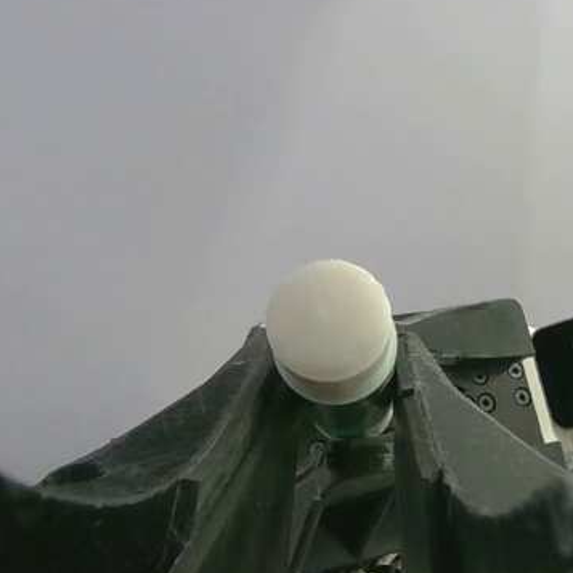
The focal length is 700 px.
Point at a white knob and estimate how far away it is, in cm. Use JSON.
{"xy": [328, 313], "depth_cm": 10.2}
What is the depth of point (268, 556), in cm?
11.3
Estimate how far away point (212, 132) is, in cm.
77.6
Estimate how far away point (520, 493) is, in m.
0.068
